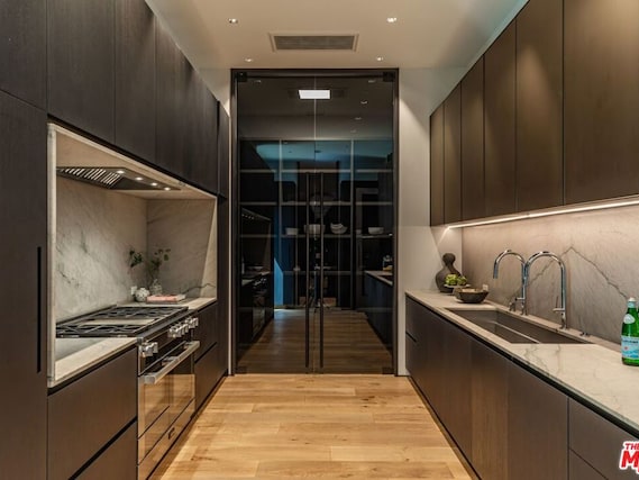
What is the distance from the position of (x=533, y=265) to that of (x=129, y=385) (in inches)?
100

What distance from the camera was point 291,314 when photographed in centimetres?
489

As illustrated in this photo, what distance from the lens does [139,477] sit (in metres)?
2.30

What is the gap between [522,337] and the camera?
2.89 meters

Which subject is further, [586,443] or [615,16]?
[615,16]

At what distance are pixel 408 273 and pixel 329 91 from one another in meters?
2.00

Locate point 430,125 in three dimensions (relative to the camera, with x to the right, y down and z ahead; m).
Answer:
(1.12, -1.15, 4.80)

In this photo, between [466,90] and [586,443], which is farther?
[466,90]

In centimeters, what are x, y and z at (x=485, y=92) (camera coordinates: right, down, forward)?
(111, -99, 321)

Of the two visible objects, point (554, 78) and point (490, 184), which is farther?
point (490, 184)

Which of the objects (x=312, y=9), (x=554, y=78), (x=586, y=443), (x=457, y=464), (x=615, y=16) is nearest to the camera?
(x=586, y=443)

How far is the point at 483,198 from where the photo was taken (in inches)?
128

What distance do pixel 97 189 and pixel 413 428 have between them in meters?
2.74

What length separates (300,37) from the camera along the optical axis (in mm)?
3960

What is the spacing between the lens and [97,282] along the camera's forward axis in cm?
313

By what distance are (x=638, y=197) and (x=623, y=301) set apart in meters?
0.72

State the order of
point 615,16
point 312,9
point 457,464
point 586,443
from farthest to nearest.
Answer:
point 312,9 > point 457,464 > point 615,16 > point 586,443

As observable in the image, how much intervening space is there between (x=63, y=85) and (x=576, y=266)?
101 inches

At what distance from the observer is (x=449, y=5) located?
3.42 metres

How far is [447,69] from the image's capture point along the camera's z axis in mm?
4772

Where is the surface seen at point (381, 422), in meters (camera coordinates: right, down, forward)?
(0.46, 1.34, 3.52)

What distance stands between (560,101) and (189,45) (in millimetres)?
3226

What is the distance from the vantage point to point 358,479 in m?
2.67
